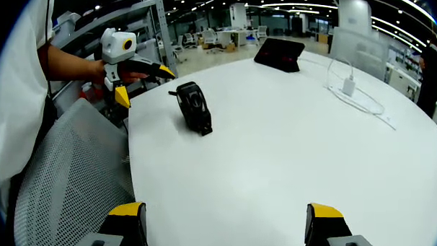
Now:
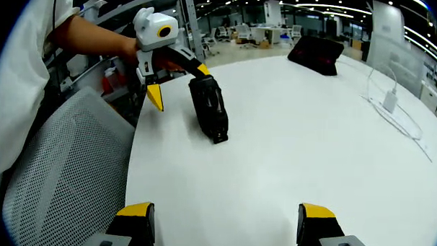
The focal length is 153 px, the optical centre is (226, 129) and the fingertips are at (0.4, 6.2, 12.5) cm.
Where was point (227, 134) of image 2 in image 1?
[211, 127]
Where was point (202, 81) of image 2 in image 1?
[187, 87]
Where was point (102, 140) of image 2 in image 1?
[99, 146]
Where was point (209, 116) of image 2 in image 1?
[195, 115]
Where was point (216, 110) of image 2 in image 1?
[201, 109]
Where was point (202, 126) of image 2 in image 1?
[189, 124]
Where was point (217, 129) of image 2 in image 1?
[203, 124]
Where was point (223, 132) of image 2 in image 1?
[208, 126]
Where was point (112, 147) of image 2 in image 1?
[109, 152]
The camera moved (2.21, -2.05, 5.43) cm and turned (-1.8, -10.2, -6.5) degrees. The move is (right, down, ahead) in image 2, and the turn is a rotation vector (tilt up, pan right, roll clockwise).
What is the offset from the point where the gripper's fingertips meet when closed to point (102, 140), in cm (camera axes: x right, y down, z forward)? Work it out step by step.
In image 1: (99, 146)
Lens distortion: significant, but it mostly cancels in the depth
Corrected for the turn = (99, 146) rotated by (1.8, 10.2, 6.5) degrees = (139, 128)
Disparity in x = 139 - 102 = 37 px
Pixels from centre = 139 - 226 = -87 px
Depth = (focal length * move right - pixels from centre * move ahead) / disparity = (153 * 2.21 - (-87) * 5.43) / 37 = (338.13 - (-472.41)) / 37 = 810.54 / 37 = 21.9 cm
Right of the camera ~ -23.3 cm
Down from the camera ~ 2.1 cm
From the fingertips = (right, down, depth) - fingertips = (-23.3, 2.1, 21.9) - (0.4, 6.2, 12.5) = (-23.7, -4.1, 9.4) cm
Between the fingers? no
